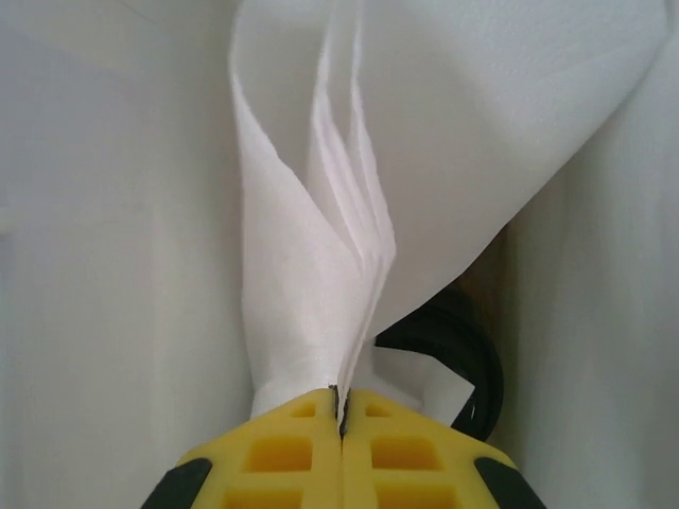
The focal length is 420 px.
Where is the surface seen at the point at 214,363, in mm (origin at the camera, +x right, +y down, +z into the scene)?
(-40, 36, 140)

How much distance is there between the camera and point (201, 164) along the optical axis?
0.125 m

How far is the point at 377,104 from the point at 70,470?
0.131 metres

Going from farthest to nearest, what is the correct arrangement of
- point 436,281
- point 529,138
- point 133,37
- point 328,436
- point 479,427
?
point 479,427
point 436,281
point 529,138
point 133,37
point 328,436

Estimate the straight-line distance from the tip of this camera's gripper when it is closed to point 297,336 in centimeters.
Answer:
4.0

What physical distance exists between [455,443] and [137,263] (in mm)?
83

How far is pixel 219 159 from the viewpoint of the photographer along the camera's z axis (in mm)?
133

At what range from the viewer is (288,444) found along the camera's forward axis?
0.232 ft

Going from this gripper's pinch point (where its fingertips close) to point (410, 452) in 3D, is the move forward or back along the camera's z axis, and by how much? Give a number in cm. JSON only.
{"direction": "back", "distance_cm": 2.2}

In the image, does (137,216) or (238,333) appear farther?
(238,333)

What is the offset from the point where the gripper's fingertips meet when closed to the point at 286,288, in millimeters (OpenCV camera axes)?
(-17, -25, 39)

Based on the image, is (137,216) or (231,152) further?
(231,152)

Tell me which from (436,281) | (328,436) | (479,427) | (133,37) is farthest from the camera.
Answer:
(479,427)

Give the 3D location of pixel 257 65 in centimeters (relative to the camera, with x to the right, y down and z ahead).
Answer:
(-2.5, -6.2, 13.4)

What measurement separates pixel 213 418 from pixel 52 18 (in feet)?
0.392

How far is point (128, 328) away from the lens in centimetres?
10.3

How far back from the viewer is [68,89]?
7.8cm

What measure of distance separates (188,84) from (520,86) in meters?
0.103

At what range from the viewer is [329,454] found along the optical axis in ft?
0.210

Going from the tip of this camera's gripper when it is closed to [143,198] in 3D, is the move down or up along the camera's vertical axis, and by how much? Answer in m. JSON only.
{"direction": "up", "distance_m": 0.049}

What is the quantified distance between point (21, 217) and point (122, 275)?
1.13 inches

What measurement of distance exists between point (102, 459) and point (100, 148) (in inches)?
2.82

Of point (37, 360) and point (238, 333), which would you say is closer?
point (37, 360)

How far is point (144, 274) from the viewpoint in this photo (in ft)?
0.348

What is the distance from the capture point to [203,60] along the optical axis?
11.8cm

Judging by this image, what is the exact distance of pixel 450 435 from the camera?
0.069 m

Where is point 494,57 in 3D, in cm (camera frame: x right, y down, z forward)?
(5.1, -6.3, 13.1)
